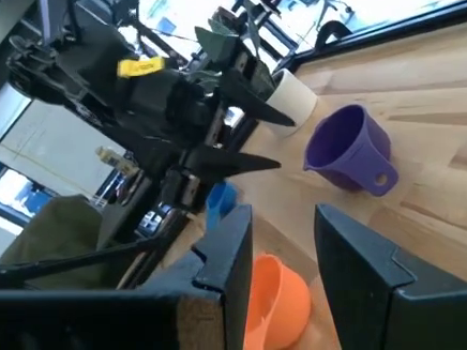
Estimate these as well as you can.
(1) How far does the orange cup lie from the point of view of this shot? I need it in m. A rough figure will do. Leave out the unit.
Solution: 0.29
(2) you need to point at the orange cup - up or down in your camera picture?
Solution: down
